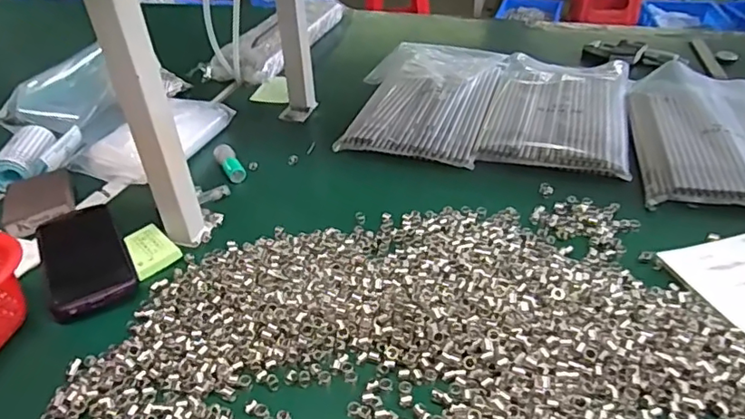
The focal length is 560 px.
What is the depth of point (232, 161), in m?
0.701
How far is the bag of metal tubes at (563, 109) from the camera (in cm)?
81.9
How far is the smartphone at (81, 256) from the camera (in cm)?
57.6
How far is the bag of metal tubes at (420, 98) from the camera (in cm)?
84.0
